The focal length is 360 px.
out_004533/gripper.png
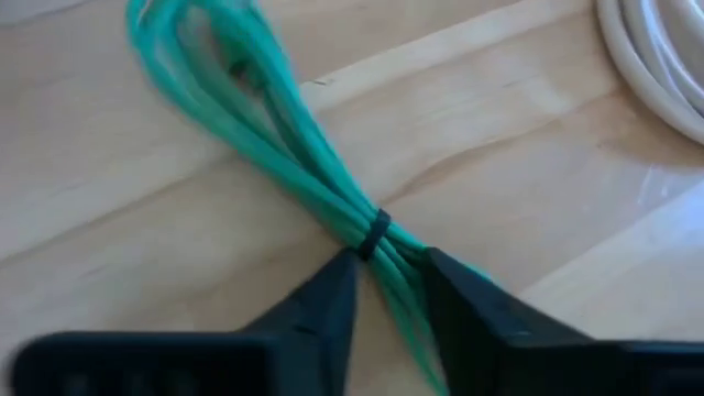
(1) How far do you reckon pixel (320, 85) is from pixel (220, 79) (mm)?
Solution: Just about 31 millimetres.
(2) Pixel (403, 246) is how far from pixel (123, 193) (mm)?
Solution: Somewhere around 84 millimetres.
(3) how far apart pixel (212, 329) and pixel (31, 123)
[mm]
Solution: About 78 millimetres apart.
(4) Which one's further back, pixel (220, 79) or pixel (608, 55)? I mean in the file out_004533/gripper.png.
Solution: Pixel (608, 55) is deeper.
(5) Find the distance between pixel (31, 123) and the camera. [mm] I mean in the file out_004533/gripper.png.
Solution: 100 millimetres from the camera.
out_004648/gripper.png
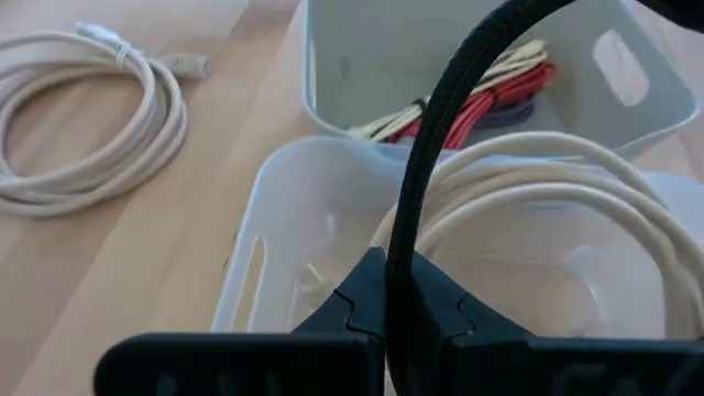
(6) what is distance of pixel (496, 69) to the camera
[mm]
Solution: Somewhere near 241 millimetres.
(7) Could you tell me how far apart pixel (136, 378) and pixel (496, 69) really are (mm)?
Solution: That's roughly 260 millimetres.
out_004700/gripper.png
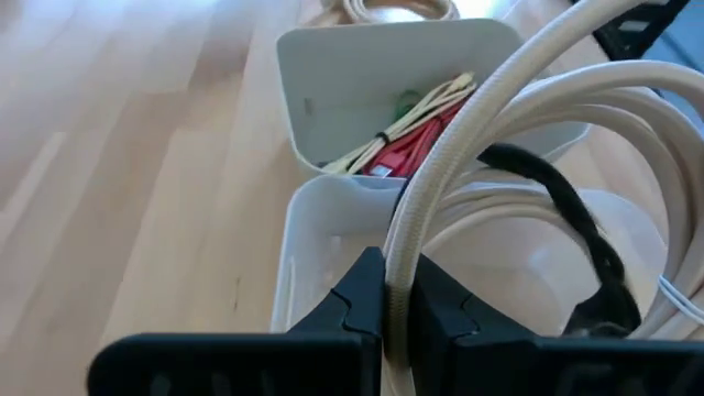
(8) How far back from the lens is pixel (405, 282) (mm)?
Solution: 82 millimetres, roughly.
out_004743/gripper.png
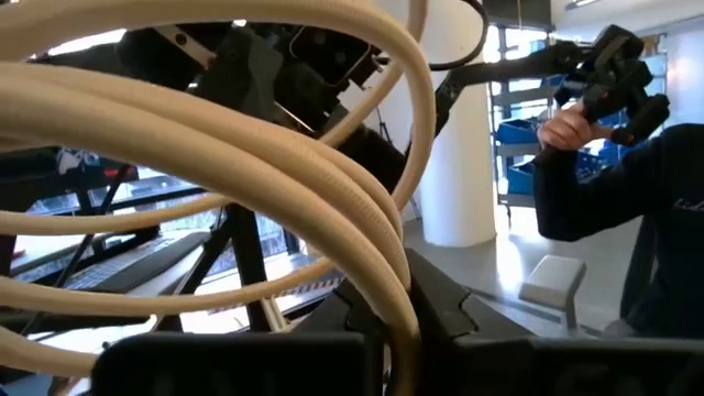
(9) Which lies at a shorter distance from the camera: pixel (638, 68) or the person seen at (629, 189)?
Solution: Pixel (638, 68) is in front.
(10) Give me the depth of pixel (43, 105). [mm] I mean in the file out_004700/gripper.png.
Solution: It's 309 millimetres away.
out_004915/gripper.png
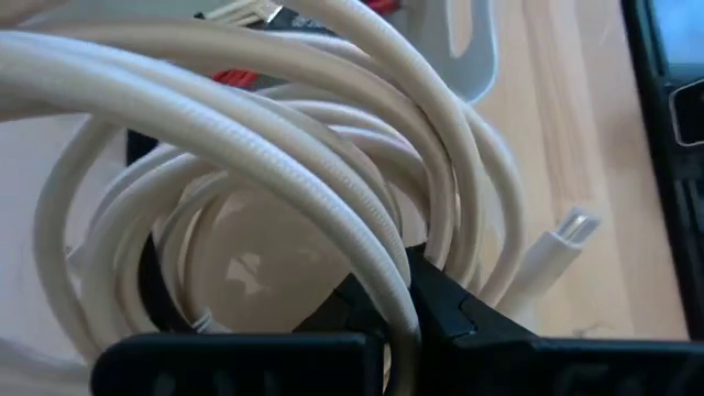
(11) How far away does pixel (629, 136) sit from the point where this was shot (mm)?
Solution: It's about 269 millimetres away.
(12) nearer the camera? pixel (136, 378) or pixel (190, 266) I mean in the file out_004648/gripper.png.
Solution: Pixel (136, 378), by the look of it.
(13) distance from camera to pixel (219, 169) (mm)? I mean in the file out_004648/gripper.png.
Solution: Close to 245 millimetres.
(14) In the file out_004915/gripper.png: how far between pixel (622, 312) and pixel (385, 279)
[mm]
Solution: Roughly 251 millimetres in a straight line.
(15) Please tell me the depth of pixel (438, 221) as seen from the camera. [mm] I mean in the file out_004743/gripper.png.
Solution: The depth is 3338 millimetres.
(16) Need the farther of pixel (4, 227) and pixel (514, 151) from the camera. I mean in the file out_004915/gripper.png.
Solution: Probably pixel (514, 151).
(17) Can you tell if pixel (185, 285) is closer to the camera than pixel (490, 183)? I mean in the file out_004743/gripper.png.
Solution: Yes
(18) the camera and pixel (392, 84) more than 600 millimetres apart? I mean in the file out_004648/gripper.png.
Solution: No
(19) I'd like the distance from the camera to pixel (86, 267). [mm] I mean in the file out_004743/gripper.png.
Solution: Its depth is about 894 millimetres.
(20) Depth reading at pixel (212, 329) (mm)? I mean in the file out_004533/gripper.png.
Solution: Its depth is about 104 millimetres.
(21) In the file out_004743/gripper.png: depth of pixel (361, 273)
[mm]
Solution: Maybe 65 millimetres.
